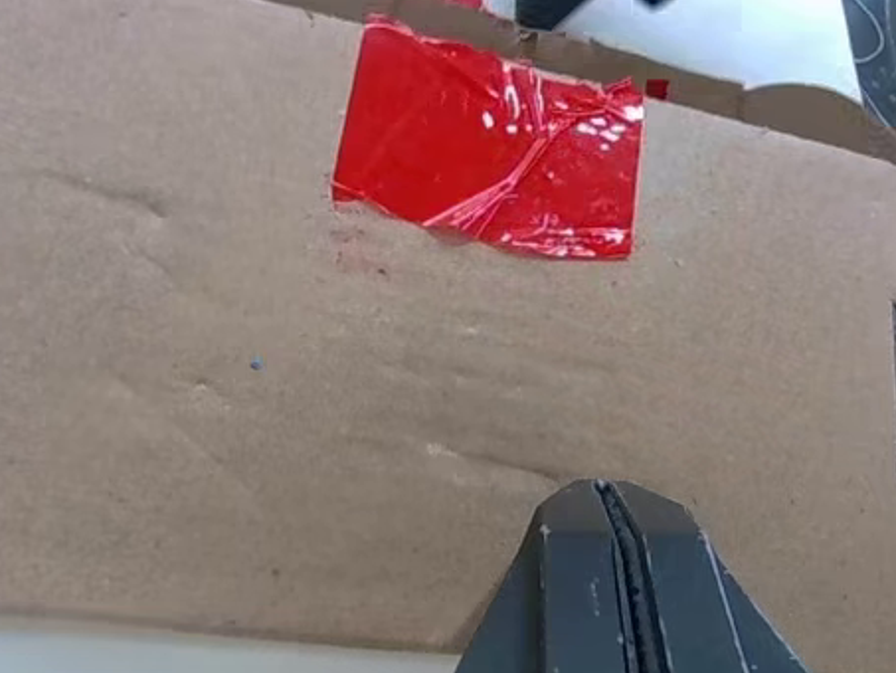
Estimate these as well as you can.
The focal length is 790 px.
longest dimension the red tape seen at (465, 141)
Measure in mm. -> ~44 millimeters
